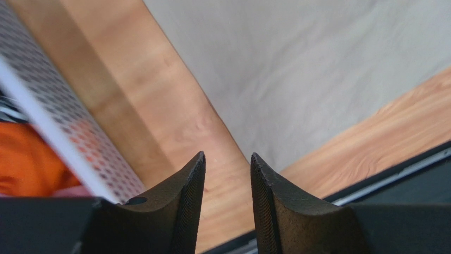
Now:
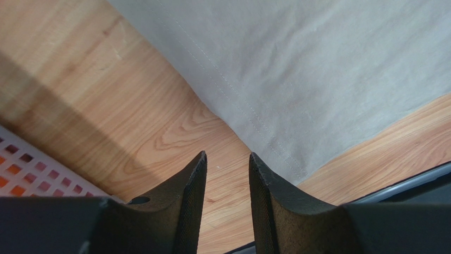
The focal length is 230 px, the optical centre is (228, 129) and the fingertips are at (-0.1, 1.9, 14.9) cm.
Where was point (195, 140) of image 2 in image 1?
[203, 136]
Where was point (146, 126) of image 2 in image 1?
[173, 122]
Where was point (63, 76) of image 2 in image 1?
[134, 83]
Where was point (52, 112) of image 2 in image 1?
[118, 106]
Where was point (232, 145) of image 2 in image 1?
[227, 143]
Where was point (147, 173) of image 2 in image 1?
[165, 159]
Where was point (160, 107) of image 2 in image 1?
[185, 109]
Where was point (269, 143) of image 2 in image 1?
[252, 144]
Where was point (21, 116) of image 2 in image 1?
[98, 107]
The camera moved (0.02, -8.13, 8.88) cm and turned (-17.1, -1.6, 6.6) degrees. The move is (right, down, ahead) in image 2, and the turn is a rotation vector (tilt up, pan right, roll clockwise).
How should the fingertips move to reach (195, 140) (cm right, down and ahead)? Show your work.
Same point in image 1: (203, 136)
Lens distortion: small
Without the rotation = (203, 136) rotated by (17.1, 1.6, -6.6) degrees = (206, 69)
Parallax in y = 69 - 140 = -71 px
Pixels from centre = 69 - 129 = -60 px
Depth = (focal length * move down - pixels from centre * move ahead) / parallax = (230 * (-8.13) - (-60) * 8.88) / (-71) = (-1869.9 - (-532.8)) / (-71) = -1337.1 / (-71) = 18.8 cm
Right of the camera = (x - centre x) * depth / focal length = (195 - 228) * 18.8 / 230 = -2.7 cm
Down from the camera = (y - centre y) * depth / focal length = (140 - 129) * 18.8 / 230 = 0.9 cm
Offset = (right, down, depth) - fingertips = (-2.7, 0.9, 18.8) - (-0.1, 1.9, 14.9) = (-2.6, -1.0, 3.9) cm
If I closed now, would that point be between the fingertips? no
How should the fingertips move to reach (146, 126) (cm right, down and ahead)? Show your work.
Same point in image 1: (173, 122)
Lens distortion: small
Without the rotation = (173, 122) rotated by (17.1, 1.6, -6.6) degrees = (173, 57)
Parallax in y = 57 - 126 = -69 px
Pixels from centre = 57 - 129 = -72 px
Depth = (focal length * move down - pixels from centre * move ahead) / parallax = (230 * (-8.13) - (-72) * 8.88) / (-69) = (-1869.9 - (-639.36)) / (-69) = -1230.54 / (-69) = 17.8 cm
Right of the camera = (x - centre x) * depth / focal length = (146 - 228) * 17.8 / 230 = -6.3 cm
Down from the camera = (y - centre y) * depth / focal length = (126 - 129) * 17.8 / 230 = -0.2 cm
Offset = (right, down, depth) - fingertips = (-6.3, -0.2, 17.8) - (-0.1, 1.9, 14.9) = (-6.2, -2.1, 2.9) cm
If I closed now, would that point be between the fingertips? no
